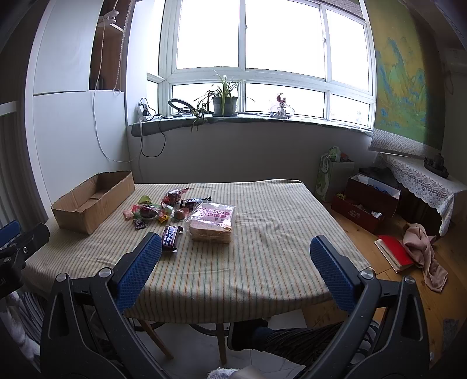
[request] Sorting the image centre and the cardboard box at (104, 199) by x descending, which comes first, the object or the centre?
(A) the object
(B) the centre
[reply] B
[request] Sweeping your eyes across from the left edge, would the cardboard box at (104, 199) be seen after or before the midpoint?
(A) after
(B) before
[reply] B
